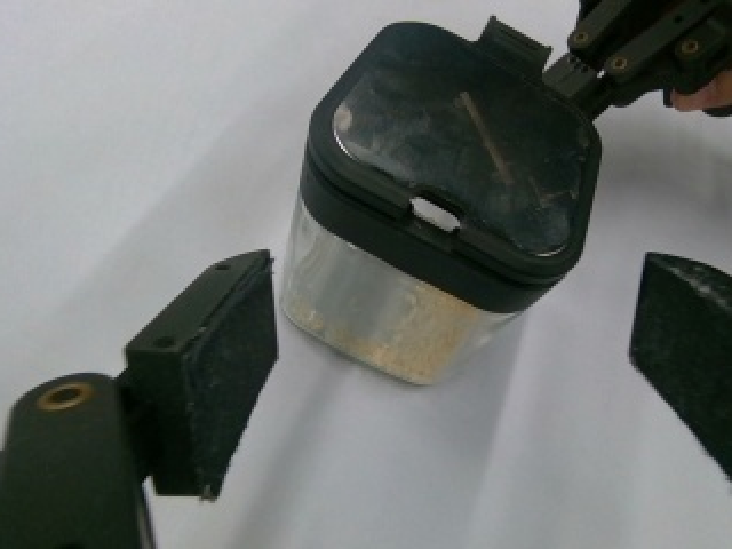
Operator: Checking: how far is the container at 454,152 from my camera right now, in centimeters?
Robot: 12.7 centimeters.
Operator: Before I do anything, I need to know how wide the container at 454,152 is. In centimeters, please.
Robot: 7.3 centimeters.
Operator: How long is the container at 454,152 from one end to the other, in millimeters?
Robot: 113 millimeters.
